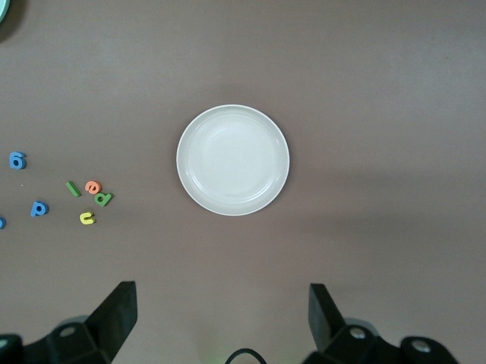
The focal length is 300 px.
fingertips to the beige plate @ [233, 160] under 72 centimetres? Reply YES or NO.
YES.
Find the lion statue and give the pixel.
The camera can't see the lion statue from here.
